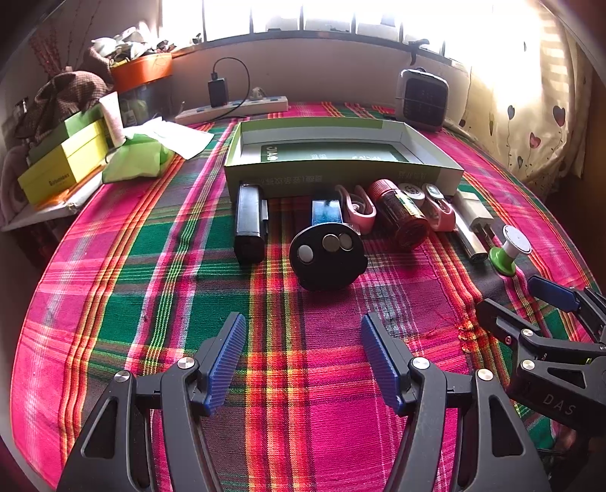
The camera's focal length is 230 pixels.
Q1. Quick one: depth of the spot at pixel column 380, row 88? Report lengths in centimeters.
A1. 51

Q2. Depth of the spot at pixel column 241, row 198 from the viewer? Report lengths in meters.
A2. 0.16

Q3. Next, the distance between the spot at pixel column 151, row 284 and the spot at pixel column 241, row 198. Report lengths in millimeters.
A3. 91

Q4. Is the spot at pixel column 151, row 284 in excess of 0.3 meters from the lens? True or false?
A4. False.

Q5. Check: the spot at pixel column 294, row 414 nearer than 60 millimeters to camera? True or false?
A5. False.

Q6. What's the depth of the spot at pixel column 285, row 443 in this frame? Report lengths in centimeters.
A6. 8

